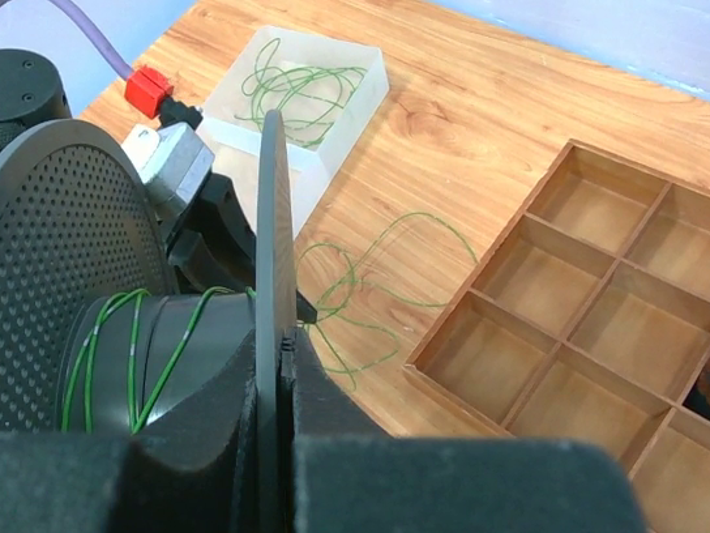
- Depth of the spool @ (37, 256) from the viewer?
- Close to 13.2 centimetres.
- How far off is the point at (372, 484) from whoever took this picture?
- Roughly 3.2 centimetres.
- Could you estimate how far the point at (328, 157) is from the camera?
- Around 59.8 centimetres.
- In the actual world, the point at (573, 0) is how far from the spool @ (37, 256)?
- About 59.7 centimetres.
